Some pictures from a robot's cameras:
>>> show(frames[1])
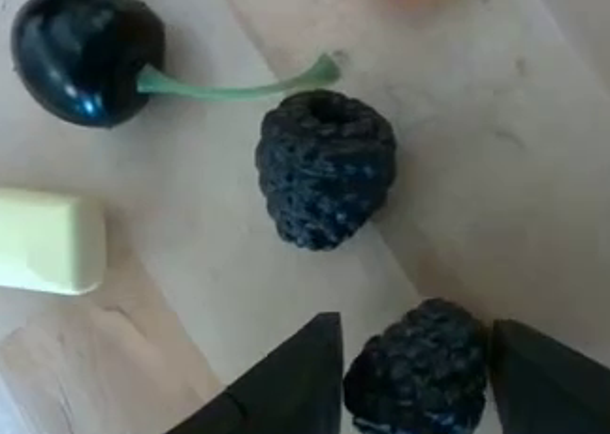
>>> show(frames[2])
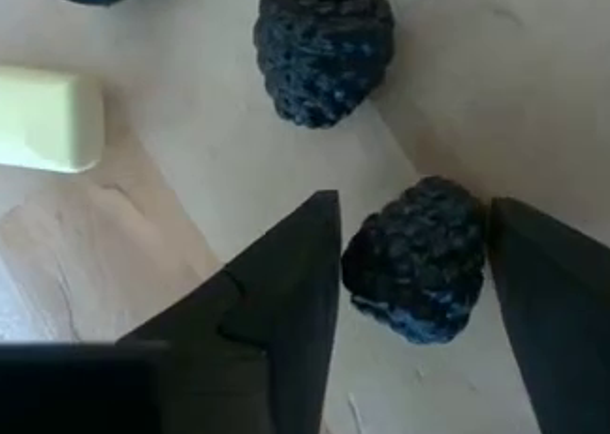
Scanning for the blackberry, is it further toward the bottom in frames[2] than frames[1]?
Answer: No.
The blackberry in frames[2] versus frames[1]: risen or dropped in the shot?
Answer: Risen.
